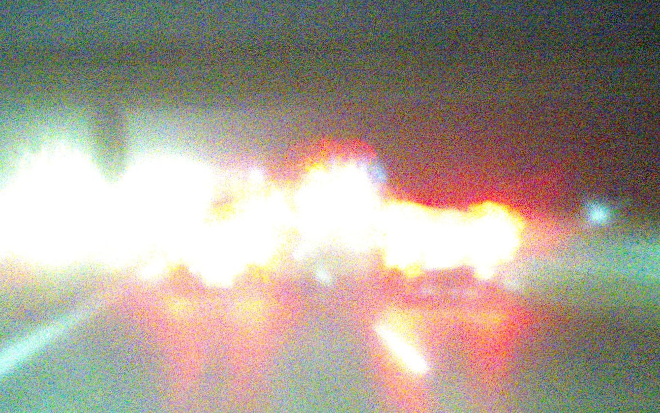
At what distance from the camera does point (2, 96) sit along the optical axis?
55.3 m

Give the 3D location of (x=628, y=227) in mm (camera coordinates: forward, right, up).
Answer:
(64834, 11418, -813)

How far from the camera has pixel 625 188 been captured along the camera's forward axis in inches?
2551

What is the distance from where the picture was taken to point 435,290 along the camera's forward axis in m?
25.1

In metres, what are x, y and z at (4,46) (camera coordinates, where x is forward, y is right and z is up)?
(52.88, -10.26, 5.02)

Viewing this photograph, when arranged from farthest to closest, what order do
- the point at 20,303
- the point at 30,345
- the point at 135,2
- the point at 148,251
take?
the point at 148,251
the point at 20,303
the point at 135,2
the point at 30,345

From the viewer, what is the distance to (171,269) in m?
27.6

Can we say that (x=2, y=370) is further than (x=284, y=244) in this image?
No

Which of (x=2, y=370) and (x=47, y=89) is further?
(x=47, y=89)

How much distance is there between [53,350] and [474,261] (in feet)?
29.5

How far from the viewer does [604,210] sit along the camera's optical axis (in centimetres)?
6493

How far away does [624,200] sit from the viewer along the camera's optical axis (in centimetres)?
6480

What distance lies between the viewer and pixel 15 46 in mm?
52961

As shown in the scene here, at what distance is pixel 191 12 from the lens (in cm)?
2106

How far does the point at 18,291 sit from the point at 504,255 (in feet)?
23.8

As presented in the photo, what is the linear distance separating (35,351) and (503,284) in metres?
9.82

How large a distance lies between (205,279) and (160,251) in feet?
2.90

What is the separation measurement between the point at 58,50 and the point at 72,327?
33.9 meters

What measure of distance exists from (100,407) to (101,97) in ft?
145

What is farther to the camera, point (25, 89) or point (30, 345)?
point (25, 89)

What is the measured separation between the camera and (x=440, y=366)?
1592cm

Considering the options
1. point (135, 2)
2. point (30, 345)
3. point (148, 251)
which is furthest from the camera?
point (148, 251)

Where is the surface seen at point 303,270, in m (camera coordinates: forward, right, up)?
(27.75, -0.43, -1.05)
